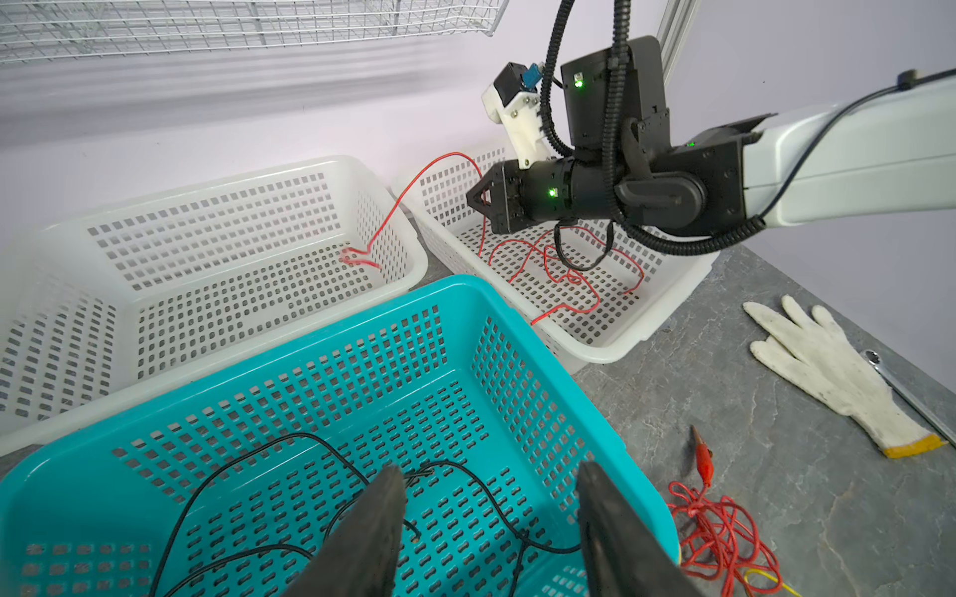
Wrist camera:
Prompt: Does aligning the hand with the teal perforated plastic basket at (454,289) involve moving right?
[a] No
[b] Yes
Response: [a]

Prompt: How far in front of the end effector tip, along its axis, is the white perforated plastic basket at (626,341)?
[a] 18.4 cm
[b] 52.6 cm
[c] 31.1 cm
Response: [a]

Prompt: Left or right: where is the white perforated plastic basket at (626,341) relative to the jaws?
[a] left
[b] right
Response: [b]

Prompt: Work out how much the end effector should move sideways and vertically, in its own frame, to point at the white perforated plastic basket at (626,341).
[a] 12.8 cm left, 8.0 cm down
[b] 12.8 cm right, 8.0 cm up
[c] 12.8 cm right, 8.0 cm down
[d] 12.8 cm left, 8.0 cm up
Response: [c]

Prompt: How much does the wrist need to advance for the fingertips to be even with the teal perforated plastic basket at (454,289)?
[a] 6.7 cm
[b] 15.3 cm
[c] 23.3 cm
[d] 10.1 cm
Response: [c]

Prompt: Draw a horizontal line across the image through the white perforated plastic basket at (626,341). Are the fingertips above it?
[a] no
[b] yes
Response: [a]

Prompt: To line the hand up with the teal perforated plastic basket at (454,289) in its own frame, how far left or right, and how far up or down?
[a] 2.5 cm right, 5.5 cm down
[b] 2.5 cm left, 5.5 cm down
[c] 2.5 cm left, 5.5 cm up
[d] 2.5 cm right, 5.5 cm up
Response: [b]

